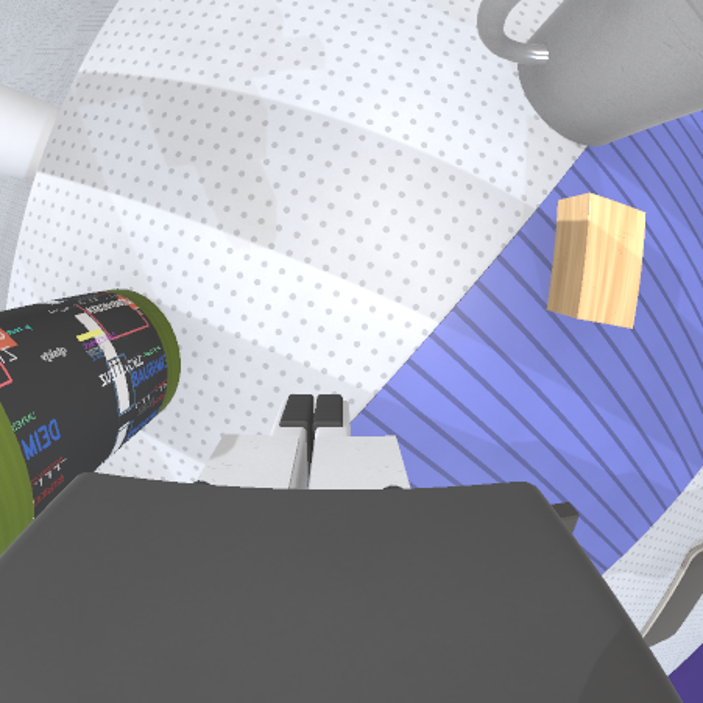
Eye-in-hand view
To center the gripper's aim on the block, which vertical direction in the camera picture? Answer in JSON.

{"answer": "up"}

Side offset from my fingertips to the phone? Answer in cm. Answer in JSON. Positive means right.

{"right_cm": 33.6}

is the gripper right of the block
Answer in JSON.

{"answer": false}

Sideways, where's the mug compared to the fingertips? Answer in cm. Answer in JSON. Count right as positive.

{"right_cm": 9.8}

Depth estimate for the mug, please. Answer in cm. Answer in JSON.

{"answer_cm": 8.0}

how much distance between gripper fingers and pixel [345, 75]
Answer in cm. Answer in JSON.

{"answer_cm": 14.8}

